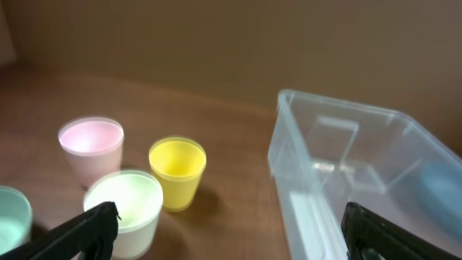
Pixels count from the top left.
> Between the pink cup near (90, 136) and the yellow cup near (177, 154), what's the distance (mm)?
The distance is about 126 millimetres.
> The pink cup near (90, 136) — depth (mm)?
Estimated at 338 millimetres.
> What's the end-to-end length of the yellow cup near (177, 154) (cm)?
Roughly 10.3 centimetres at its longest.
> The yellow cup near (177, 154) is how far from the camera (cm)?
It's roughly 35.6 centimetres from the lens.
